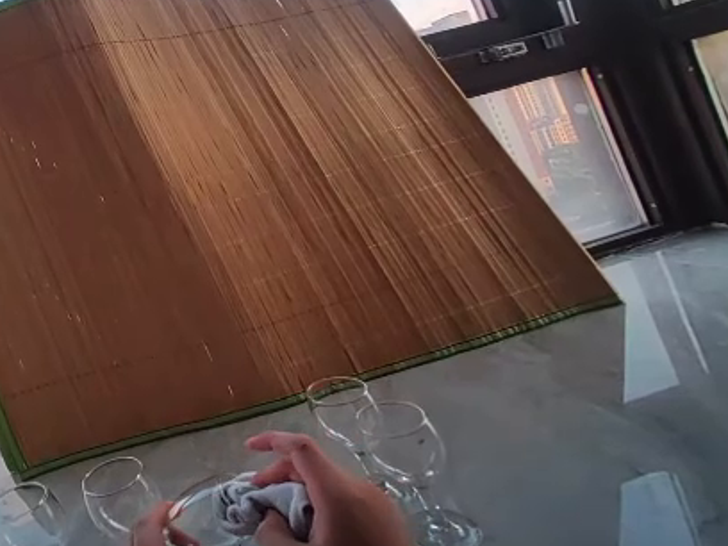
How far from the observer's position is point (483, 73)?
0.99 metres

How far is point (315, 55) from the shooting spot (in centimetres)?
84.6

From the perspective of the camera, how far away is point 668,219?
1.29 metres

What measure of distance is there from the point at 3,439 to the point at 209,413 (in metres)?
0.27

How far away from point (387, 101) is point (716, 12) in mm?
551

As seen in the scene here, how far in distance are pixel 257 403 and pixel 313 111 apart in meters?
0.55

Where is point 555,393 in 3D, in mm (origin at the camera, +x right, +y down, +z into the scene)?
(183, 162, 758)

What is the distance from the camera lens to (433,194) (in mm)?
894

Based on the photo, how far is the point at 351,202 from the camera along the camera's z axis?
2.742 ft

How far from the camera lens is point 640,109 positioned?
3.798 ft

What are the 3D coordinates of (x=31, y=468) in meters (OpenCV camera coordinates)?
(-0.404, 0.338, 0.663)

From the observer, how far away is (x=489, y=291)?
91.0 cm

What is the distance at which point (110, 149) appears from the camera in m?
0.66

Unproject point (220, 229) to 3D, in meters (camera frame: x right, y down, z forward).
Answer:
(-0.179, -0.072, 0.731)

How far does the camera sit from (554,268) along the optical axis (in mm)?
952
